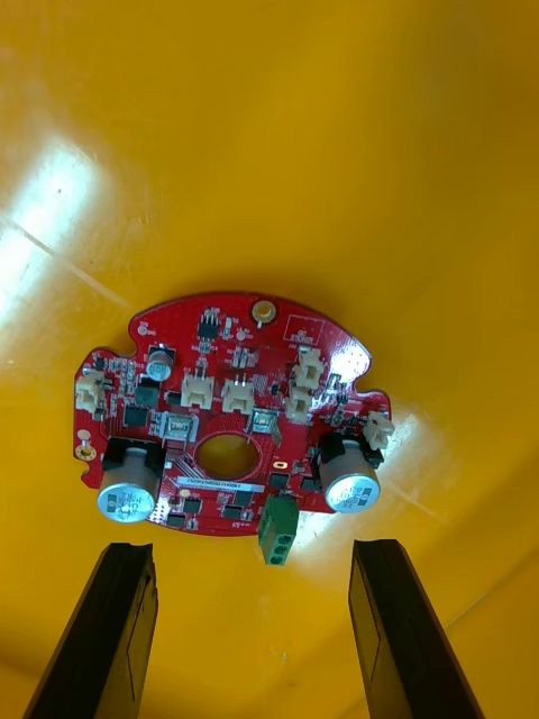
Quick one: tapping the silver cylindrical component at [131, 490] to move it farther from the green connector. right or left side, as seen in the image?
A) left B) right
B)
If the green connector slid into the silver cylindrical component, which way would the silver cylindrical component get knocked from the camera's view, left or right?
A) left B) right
A)
